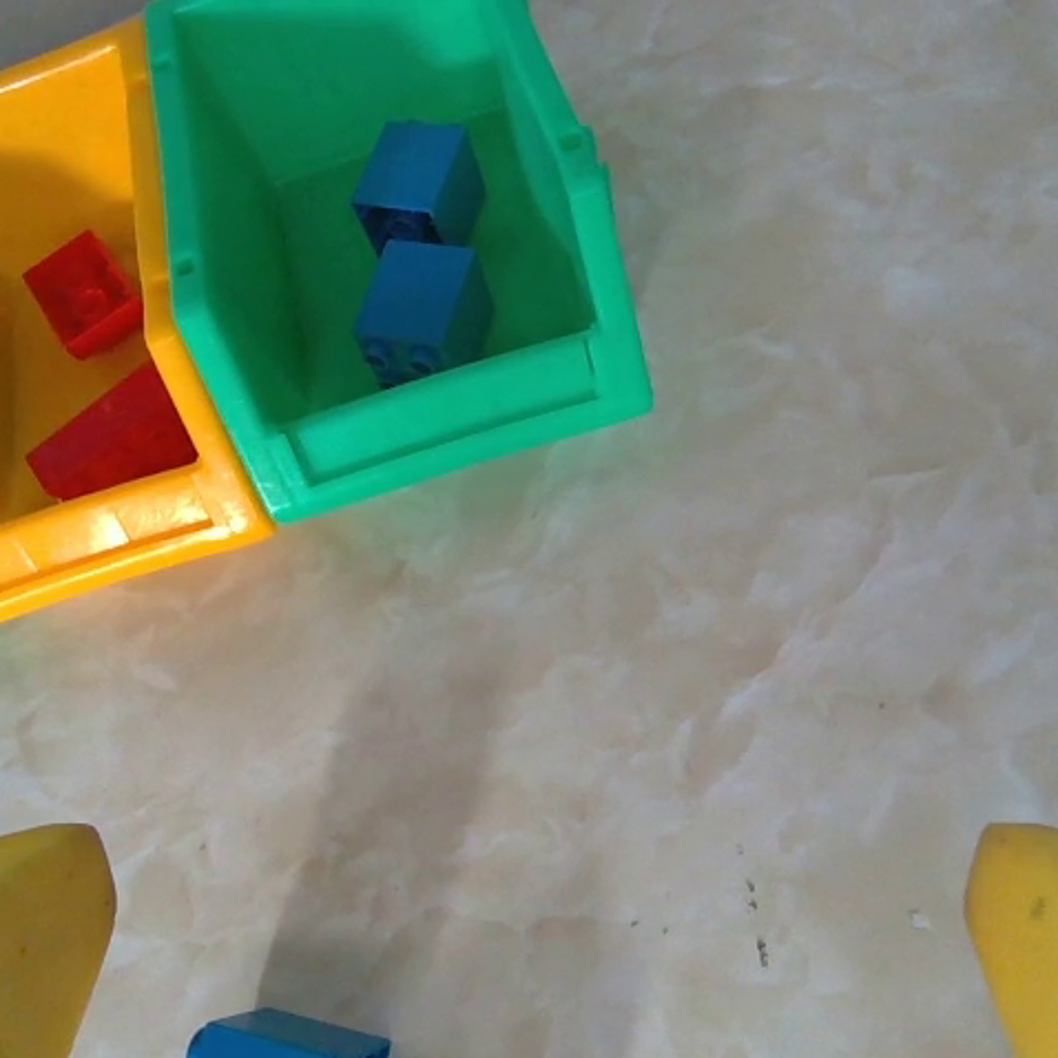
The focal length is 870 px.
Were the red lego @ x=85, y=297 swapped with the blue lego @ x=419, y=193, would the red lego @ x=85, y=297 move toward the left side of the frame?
no
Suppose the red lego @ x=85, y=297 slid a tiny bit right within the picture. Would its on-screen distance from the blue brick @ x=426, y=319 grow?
no
